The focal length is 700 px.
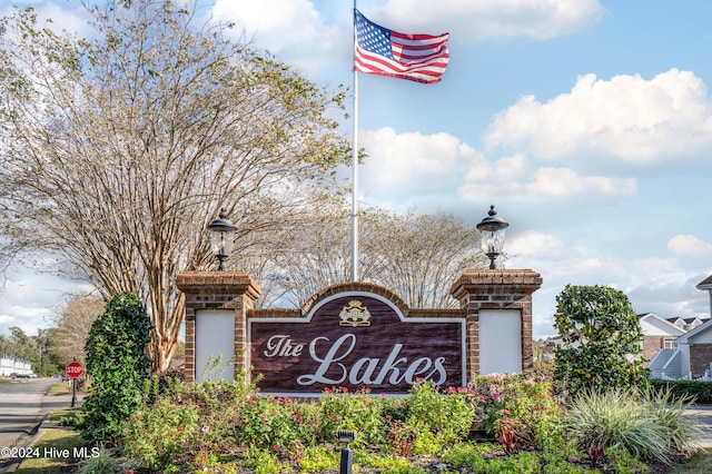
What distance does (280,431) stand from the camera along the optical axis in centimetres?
817

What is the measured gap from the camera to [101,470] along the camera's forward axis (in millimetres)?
9164

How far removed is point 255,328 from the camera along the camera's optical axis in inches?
438

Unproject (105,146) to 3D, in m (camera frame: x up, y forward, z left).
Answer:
(2.11, 16.31, 5.83)

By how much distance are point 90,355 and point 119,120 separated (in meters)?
7.00

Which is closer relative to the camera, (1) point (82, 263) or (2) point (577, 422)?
(2) point (577, 422)

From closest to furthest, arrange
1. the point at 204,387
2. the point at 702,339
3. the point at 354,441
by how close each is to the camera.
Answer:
the point at 354,441
the point at 204,387
the point at 702,339

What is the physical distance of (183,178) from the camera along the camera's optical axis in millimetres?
16609

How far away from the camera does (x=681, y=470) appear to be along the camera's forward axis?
308 inches

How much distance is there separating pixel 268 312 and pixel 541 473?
17.1 ft

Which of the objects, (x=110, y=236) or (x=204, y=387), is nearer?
(x=204, y=387)

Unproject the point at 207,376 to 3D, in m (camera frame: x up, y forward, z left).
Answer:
(-2.17, 10.94, 2.31)

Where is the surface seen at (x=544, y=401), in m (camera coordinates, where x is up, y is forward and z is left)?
(-2.06, 8.81, -2.37)

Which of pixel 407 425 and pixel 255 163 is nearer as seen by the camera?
pixel 407 425

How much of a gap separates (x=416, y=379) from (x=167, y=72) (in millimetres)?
9577

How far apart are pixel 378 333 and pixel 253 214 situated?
26.6ft

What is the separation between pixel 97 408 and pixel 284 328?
3045 mm

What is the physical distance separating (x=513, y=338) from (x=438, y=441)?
3083 mm

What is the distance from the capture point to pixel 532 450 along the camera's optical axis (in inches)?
324

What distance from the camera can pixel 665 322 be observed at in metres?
59.2

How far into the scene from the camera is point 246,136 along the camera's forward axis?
56.0 feet

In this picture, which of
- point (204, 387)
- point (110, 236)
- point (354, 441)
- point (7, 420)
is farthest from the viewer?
point (7, 420)

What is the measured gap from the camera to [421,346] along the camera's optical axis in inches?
437
